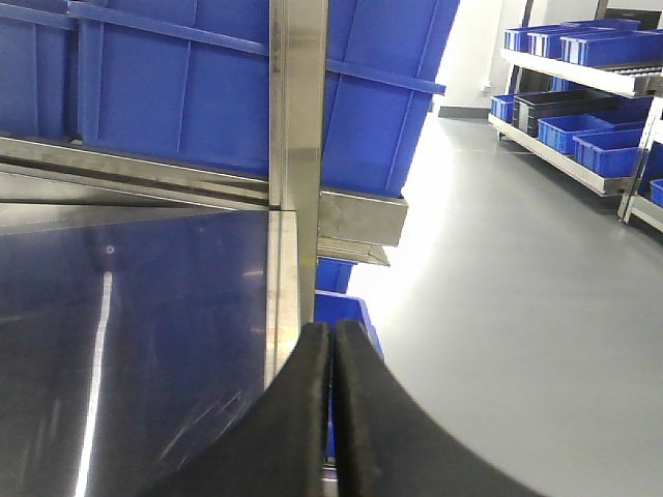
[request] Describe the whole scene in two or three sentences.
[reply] The view shows an indoor storage area with a plain grey floor and a pale wall at the back. Large blue containers sit on metal shelving on the left, and smaller blue bins, along with a black one, are on a rack at the right. A dark, blurry part of the gripper pokes up from the bottom of the picture.
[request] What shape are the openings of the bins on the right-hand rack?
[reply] Roughly rectangular
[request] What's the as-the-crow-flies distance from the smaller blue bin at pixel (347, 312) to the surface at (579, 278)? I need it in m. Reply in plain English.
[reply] Just about 1.49 m.
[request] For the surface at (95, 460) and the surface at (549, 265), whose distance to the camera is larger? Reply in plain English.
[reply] The surface at (549, 265), by depth.
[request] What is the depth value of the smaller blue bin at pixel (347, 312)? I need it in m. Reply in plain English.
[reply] Somewhere near 1.23 m.
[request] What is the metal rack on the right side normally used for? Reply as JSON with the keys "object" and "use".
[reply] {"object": "metal rack", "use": "holding and organising storage bins"}
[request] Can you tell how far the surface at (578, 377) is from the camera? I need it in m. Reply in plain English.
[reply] It's about 1.65 m away.
